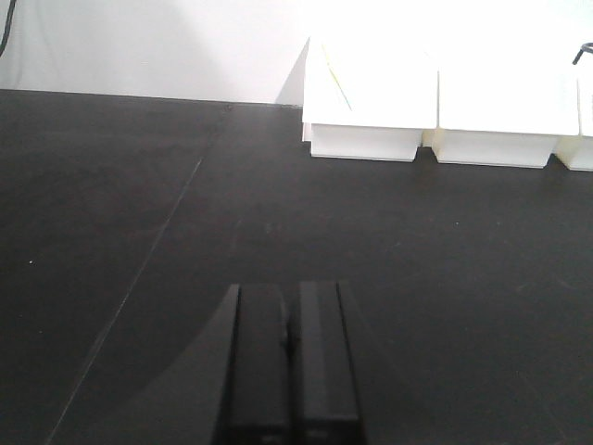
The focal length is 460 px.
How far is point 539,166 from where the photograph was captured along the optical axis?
1.834 feet

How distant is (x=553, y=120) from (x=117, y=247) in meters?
0.480

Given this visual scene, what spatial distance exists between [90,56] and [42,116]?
14.1cm

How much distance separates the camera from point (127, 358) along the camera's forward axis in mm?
294

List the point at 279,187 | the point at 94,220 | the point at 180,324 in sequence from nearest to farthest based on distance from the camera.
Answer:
the point at 180,324 → the point at 94,220 → the point at 279,187

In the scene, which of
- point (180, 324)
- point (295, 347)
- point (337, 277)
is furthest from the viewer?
point (337, 277)

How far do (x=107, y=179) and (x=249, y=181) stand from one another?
0.156m

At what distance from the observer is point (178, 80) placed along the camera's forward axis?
2.476ft

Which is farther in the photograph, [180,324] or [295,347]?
[180,324]

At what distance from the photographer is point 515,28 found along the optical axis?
0.678 metres

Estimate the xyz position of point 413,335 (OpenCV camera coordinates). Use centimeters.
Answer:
(8.7, 9.3, 32.0)

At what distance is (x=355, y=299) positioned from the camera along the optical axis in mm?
350

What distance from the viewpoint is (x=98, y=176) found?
51.0 cm

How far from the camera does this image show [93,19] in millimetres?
714

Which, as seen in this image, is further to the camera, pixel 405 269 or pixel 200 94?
pixel 200 94

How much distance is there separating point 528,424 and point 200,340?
10.02 inches

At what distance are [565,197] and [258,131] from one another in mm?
383

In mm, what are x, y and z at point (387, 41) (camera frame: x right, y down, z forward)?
(149, -241, 690)

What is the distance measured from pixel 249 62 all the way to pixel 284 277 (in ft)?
1.523

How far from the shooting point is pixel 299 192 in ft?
1.617

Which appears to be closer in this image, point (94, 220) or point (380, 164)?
point (94, 220)

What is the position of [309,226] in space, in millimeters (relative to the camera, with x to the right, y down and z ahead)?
(20, 23, 434)

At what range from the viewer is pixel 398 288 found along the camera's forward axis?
362 millimetres
